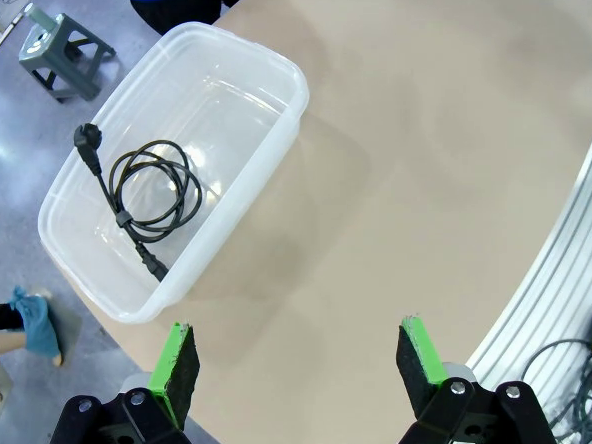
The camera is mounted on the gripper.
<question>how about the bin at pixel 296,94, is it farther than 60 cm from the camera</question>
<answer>nope</answer>
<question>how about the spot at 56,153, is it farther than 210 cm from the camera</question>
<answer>nope</answer>
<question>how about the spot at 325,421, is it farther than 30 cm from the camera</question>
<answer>yep</answer>
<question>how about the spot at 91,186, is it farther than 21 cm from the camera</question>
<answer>yep</answer>
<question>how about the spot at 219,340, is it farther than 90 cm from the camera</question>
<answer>nope</answer>
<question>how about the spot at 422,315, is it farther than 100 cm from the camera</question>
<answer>nope</answer>
